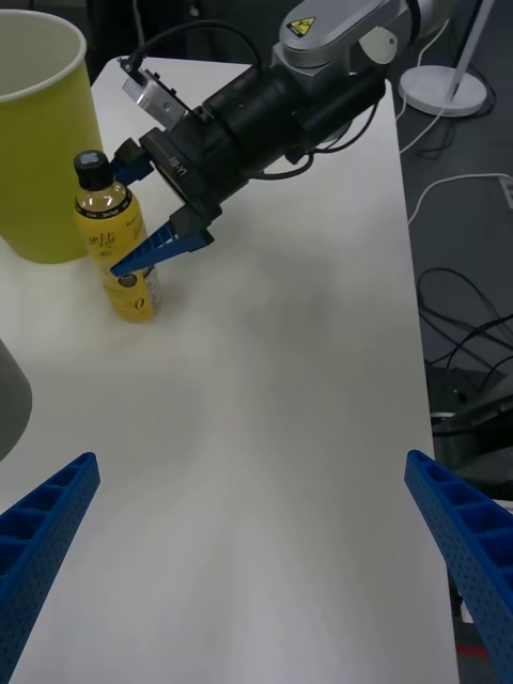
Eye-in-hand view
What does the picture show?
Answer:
A black and grey robot arm with blue gripper fingers reaches around a small yellow bottle on a white table, next to a yellow-green container, with another pair of blue fingers in the foreground.
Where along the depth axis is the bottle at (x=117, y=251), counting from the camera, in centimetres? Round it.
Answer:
42 centimeters
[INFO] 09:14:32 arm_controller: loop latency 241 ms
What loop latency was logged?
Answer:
241 ms
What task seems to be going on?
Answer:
A robot arm seems to be grasping or moving a small bottle.
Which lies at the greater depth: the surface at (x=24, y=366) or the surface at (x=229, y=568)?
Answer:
the surface at (x=24, y=366)
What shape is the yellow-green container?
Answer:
Round, like a bucket
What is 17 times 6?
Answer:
17 times 6 is 102.
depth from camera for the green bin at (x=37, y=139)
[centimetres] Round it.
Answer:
41 centimeters
